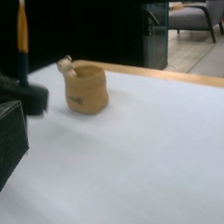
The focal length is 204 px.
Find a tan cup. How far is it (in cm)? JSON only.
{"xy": [87, 89], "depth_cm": 36.2}
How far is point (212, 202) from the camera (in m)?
0.215
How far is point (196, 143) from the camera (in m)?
0.294
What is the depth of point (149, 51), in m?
1.761
